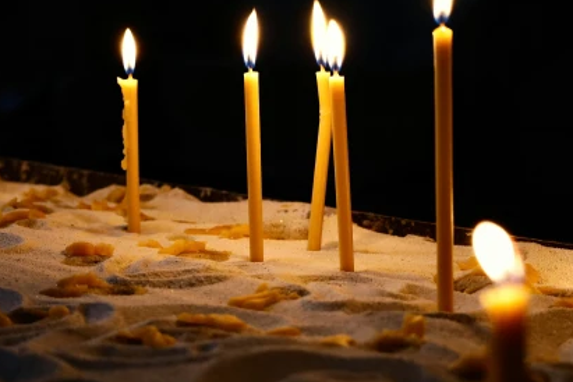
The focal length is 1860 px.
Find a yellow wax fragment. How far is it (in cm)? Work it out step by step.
Pixel: (212, 321)
Opposite edges: (176, 318), (247, 325)
Apparent size = √((247 - 176)² + (325 - 318)²) = 71 px
True size ≈ 3.4 cm
Distance from the camera = focal length × true size / apparent size = 1860 × 3.4 / 71 = 89.1 cm
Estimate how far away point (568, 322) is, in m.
0.924
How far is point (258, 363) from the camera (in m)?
0.815
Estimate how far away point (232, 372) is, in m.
0.804
